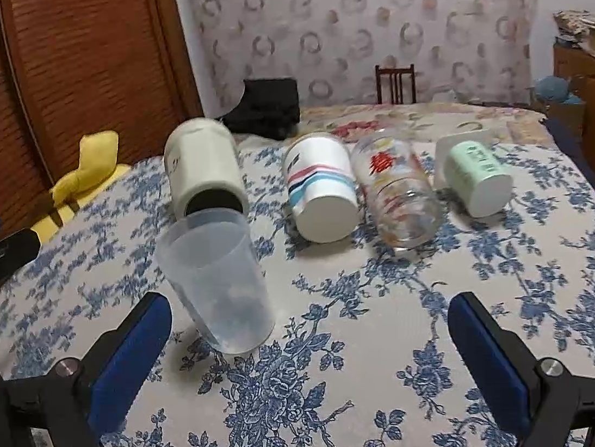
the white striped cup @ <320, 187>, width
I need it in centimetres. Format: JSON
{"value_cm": 6.0}
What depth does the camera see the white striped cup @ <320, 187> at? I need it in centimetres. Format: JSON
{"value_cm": 26.4}
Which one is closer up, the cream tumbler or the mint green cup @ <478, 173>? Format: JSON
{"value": "mint green cup"}
